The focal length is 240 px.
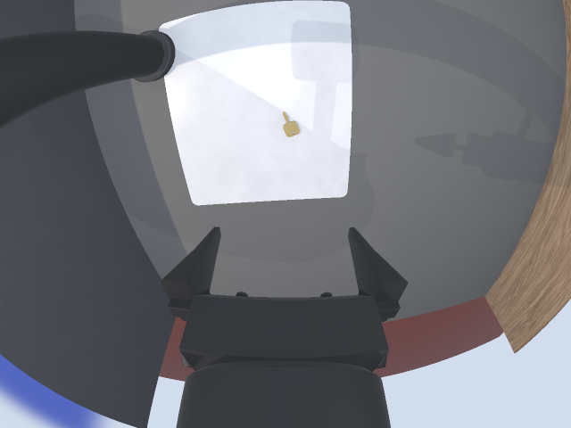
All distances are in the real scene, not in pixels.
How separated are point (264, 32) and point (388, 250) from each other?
0.514 meters

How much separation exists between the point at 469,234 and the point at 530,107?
1.243ft

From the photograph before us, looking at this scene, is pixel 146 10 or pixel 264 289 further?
pixel 264 289

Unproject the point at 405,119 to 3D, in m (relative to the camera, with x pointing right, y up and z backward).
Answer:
(0.210, 0.165, -0.353)

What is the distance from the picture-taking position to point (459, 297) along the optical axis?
67.7cm

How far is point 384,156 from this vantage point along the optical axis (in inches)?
15.49

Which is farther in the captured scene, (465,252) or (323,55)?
(465,252)

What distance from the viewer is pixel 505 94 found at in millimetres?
296

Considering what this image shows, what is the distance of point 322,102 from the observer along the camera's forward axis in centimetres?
34.3

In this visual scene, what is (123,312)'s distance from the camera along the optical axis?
1.722ft

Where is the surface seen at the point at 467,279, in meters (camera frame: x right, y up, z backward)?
(0.627, -0.225, -0.618)

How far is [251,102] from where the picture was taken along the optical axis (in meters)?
0.343

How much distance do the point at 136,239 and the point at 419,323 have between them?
2792mm

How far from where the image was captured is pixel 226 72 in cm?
31.4

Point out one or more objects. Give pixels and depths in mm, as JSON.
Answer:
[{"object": "key", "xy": [290, 127], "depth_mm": 363}]

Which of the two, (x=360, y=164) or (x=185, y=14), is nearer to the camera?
(x=185, y=14)

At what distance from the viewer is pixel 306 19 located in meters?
0.267

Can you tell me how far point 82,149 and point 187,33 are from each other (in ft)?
1.313
